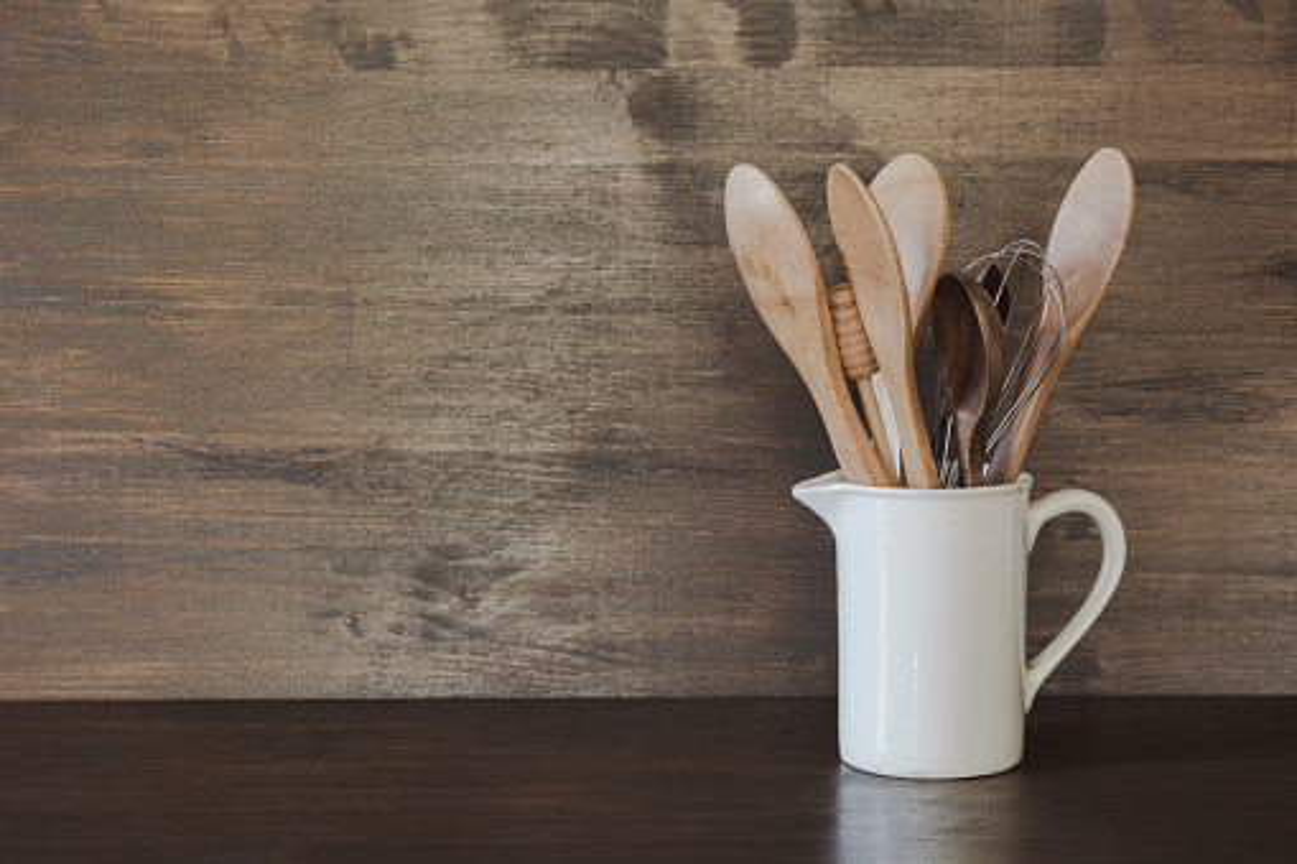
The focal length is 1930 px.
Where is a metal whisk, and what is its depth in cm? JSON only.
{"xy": [1012, 302], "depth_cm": 102.1}
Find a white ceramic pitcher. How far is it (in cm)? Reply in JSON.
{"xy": [944, 620], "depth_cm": 90.6}
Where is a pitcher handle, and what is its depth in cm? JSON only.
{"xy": [1099, 584], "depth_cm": 94.5}
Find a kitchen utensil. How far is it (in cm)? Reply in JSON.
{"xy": [1079, 289], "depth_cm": 94.3}
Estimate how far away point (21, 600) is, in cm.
104.1
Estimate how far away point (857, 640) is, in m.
0.93
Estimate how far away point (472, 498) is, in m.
1.04
